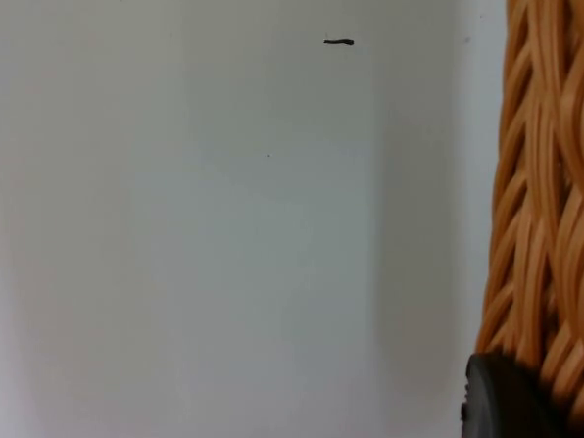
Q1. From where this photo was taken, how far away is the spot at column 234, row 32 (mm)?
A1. 240 millimeters.

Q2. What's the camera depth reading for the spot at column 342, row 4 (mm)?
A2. 258 millimeters.

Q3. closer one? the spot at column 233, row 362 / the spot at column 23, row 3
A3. The spot at column 23, row 3.

